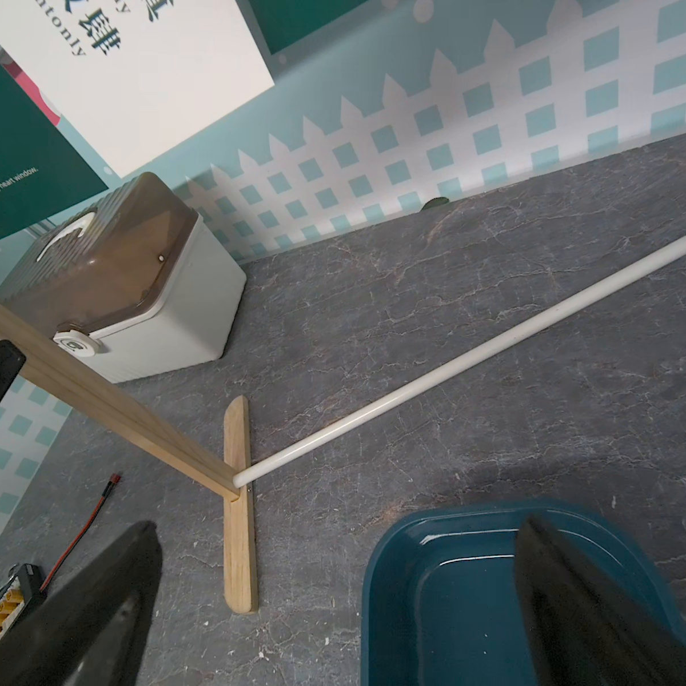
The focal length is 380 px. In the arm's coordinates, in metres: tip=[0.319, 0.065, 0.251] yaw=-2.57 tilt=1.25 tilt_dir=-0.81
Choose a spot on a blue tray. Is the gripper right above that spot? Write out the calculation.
Blue tray: at (439, 595)
Spot straight below the gripper: (515, 651)
Gap right in the image: about -0.043 m
Gap up in the image: about 0.031 m
Image right, in the arm's axes = (cos(yaw), sin(yaw)) = (cos(-2.57), sin(-2.57)) = (-0.841, -0.541)
Image up, in the arm's axes = (-sin(yaw), cos(yaw)) = (0.541, -0.841)
Move = gap right * image right + gap up * image up = -0.043 * (-0.841, -0.541) + 0.031 * (0.541, -0.841) = (0.053, -0.003) m
Goal = tip + move = (0.319, 0.065) + (0.053, -0.003) = (0.372, 0.062) m
Length of the move = sqrt(0.053^2 + (-0.003)^2) = 0.053 m
Lined up (within 0.02 m)? 0.053 >= 0.02, so no
